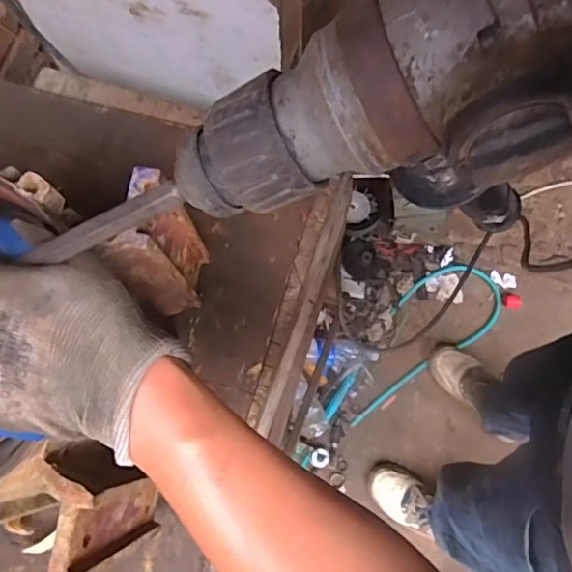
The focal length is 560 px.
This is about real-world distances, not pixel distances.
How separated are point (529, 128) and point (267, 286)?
1.339ft

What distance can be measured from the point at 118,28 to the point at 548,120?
0.631 meters

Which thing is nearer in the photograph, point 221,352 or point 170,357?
point 170,357

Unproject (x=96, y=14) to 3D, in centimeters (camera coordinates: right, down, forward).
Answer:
(-22.5, -32.2, 67.7)

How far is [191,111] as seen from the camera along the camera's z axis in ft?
2.118

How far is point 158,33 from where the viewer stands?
663mm

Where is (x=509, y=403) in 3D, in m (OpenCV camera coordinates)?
(0.410, 0.216, 1.010)

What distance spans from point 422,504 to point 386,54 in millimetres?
1202

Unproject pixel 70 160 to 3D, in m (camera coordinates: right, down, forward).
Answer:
(-0.239, -0.138, 0.630)

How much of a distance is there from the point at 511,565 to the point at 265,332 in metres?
0.356

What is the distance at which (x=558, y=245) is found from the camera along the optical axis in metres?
1.383

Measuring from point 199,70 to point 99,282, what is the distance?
469 millimetres

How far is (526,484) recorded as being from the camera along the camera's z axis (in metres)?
0.561

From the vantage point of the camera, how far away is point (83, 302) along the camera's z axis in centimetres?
29.8

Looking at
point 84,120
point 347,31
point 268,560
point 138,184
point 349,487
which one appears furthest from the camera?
point 349,487

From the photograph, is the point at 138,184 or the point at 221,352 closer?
the point at 138,184

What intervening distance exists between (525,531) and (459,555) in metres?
0.339

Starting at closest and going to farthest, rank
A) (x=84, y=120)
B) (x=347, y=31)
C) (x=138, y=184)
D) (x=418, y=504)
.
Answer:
(x=347, y=31), (x=138, y=184), (x=84, y=120), (x=418, y=504)

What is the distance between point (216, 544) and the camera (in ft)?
0.942

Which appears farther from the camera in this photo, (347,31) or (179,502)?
(179,502)

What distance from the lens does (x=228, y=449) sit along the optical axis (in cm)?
29.0

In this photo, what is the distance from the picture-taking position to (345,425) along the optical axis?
136.2 centimetres

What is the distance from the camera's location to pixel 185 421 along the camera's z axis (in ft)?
0.952
